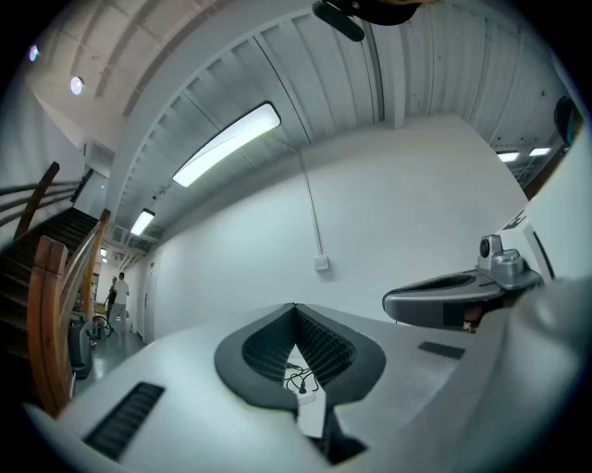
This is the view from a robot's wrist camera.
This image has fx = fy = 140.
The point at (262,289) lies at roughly 98 cm from the camera.
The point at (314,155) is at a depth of 123 cm.
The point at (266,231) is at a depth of 114 cm.
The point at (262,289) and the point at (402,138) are 174 cm apart.
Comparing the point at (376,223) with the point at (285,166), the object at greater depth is the point at (285,166).
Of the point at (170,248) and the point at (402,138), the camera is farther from the point at (170,248).
